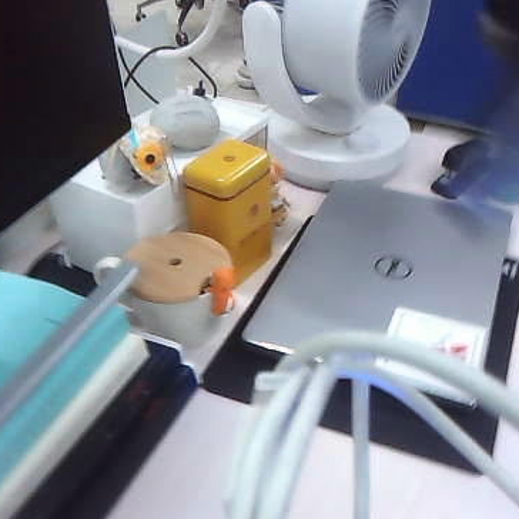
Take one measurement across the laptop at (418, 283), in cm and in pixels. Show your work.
Actual size ≈ 22.8 cm
Edges: (287, 261), (495, 297)
Size in the image = √((495 − 287)² + (297 − 261)²) = 211 px
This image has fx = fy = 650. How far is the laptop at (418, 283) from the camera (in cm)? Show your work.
Distance = focal length × actual size / size in the image = 650 × 22.8 / 211 = 70.2 cm
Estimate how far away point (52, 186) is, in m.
0.508
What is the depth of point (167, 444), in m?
0.556
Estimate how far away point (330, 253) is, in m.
0.732
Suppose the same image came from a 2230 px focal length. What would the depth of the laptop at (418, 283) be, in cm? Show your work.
Distance = focal length × actual size / size in the image = 2230 × 22.8 / 211 = 241.0 cm
